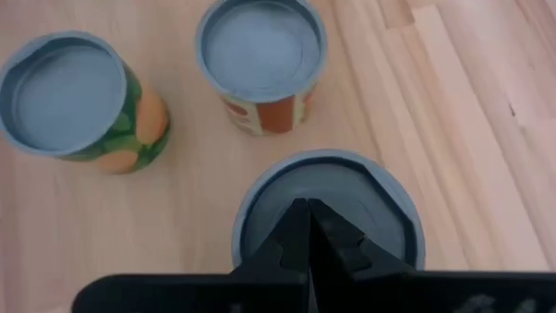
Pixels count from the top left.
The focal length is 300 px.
1. camera to the spot at <389, 6> distance pls
Roughly is fine.
26 cm
2. Assess if the can near <376, 198> is at a larger distance from the camera than the spot at <7, 165>. (yes/no)
No
3. Please tell me the depth of the spot at <152, 218> as seen from the camera. Roughly is fine.
23 cm
4. The spot at <74, 155> or the spot at <300, 141>: which one is nearer the camera?
The spot at <74, 155>
5. hey which is further back, the spot at <231, 191> or the spot at <242, 103>
The spot at <231, 191>
